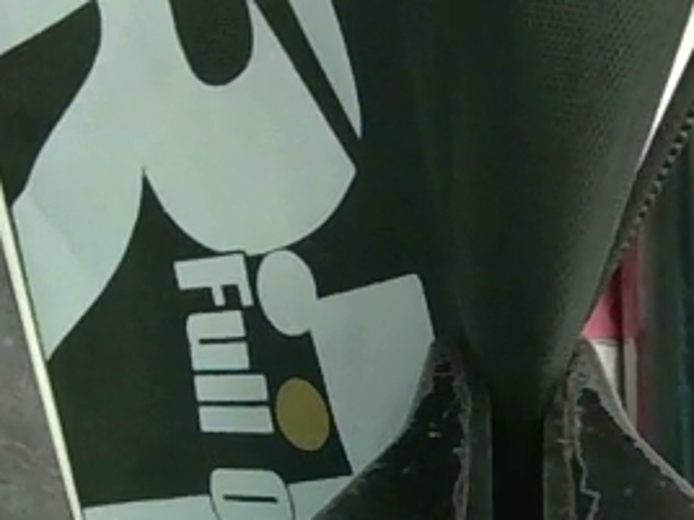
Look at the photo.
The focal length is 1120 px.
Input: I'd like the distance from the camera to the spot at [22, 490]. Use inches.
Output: 11.9
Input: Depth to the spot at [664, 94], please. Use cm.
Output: 11.2
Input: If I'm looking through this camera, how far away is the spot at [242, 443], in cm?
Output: 20.3
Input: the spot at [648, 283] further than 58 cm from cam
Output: nope
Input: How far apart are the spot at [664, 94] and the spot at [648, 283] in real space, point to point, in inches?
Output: 12.9
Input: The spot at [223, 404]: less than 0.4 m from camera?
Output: yep
